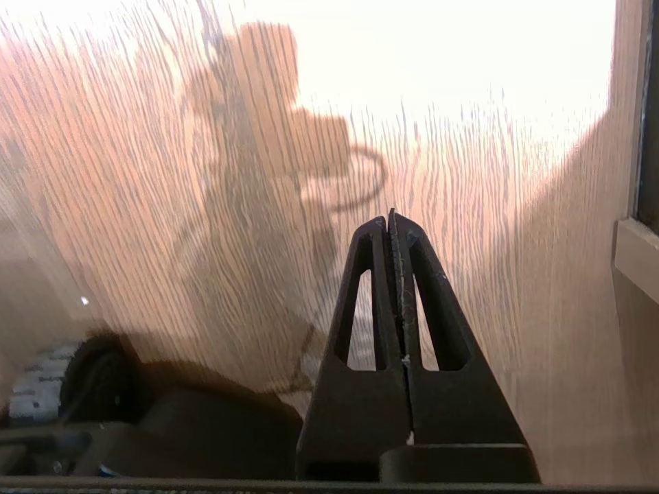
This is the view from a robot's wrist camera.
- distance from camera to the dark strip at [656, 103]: 15 in.
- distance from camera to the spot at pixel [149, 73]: 16 in.
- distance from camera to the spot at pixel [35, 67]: 16 in.
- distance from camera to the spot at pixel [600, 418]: 22 in.
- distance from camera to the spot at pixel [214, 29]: 16 in.
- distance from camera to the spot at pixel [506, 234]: 18 in.
